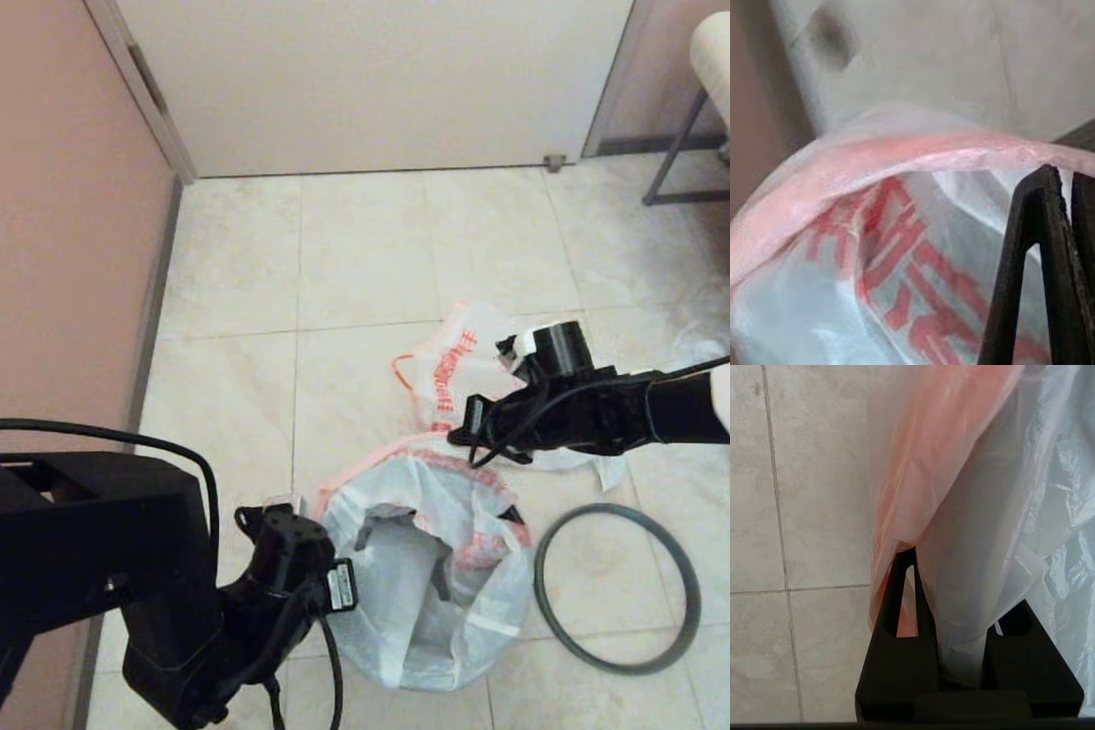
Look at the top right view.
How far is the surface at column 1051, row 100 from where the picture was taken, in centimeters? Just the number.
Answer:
46.5
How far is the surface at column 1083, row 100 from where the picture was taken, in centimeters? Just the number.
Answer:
44.2
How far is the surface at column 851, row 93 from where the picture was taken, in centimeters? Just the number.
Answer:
67.2
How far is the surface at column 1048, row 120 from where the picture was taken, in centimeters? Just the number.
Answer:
47.7
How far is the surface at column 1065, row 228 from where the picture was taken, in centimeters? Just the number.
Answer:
10.7
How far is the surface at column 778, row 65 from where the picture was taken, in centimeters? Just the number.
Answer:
71.8
